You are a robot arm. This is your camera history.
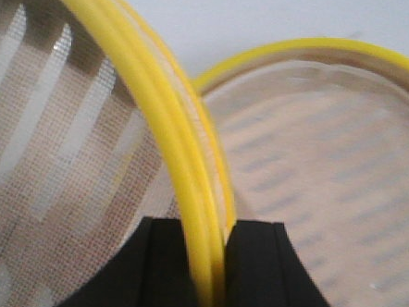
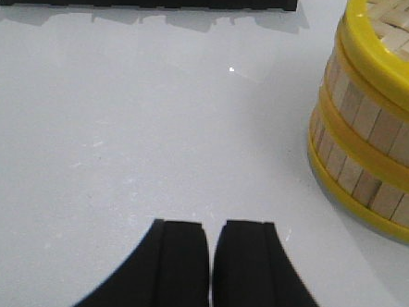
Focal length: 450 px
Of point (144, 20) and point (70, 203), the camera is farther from point (144, 20).
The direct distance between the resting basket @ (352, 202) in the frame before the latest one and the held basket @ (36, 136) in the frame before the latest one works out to seven inches.
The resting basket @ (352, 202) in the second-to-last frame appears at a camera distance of eleven inches.
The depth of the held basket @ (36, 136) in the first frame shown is six inches.
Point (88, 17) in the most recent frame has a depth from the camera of twenty-three inches.
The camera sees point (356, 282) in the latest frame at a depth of fourteen inches.
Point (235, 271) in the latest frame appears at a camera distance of four inches.
